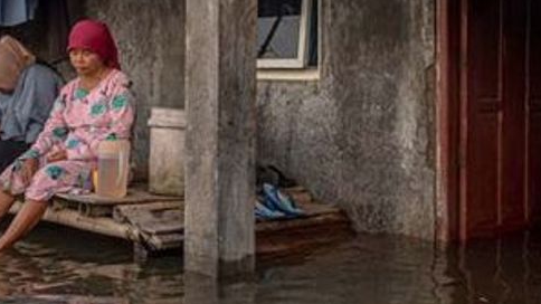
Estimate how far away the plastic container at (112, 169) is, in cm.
677.0
